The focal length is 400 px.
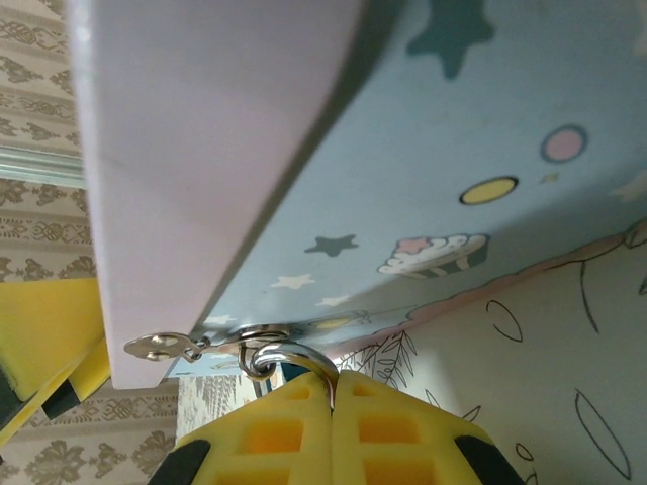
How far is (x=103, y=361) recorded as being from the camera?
20.3cm

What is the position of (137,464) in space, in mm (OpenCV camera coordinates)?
(-296, 348, 612)

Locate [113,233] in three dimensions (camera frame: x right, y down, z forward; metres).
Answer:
(-0.027, -0.001, 0.051)

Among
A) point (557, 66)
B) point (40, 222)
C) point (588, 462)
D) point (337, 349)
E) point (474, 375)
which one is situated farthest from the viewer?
point (40, 222)

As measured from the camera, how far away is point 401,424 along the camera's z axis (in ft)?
0.23

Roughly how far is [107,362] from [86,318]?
9.8 cm

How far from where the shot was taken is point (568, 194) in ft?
0.17

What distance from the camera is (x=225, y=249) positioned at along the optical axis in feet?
0.19

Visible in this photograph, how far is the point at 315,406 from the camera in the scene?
73 mm

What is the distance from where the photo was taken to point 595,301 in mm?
66

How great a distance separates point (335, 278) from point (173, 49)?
0.05 meters

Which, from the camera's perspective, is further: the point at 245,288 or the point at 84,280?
the point at 84,280

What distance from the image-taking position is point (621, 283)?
0.06m

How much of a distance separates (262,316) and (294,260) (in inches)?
1.11

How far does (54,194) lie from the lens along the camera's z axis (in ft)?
2.19

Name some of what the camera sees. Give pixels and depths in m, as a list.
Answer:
- pale blue cartoon tin (425, 152): 0.042 m

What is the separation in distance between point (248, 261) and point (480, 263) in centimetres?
4.0

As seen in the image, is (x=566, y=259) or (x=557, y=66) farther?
(x=566, y=259)
